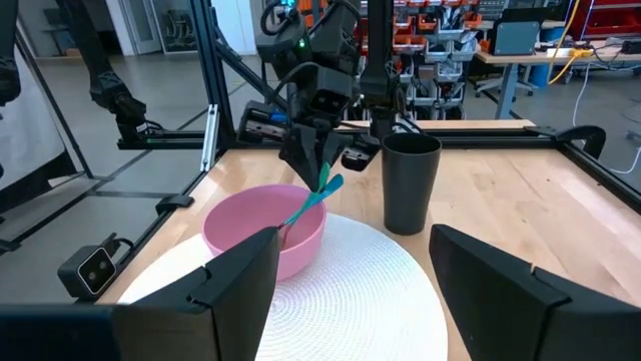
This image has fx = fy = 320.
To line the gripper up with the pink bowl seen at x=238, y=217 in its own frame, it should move 12.2 cm to the left and 14.2 cm down.
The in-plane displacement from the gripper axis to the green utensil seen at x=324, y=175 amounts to 0.8 cm to the left and 7.0 cm down.
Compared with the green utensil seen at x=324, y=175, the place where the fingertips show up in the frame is lower.
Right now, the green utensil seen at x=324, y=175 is 26.6 cm from the gripper tips.
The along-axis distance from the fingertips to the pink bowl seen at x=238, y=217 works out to 29.5 cm.
